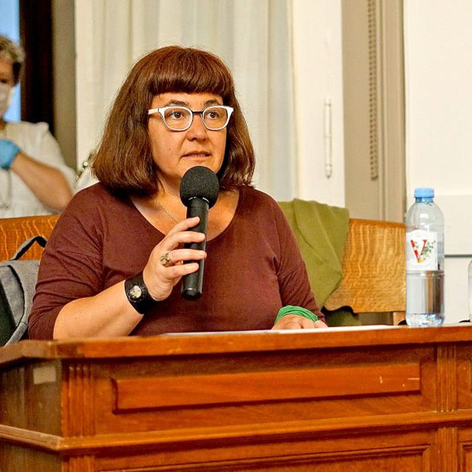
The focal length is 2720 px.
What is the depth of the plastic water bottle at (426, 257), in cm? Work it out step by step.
Opposite edges: (425, 188), (424, 326)
Real span ≈ 20.3 cm
Span in the image = √((425 − 424)² + (326 − 188)²) = 138 px
Depth = focal length × real span ÷ span in the image = 2720 × 20.3 ÷ 138 = 400.1 cm
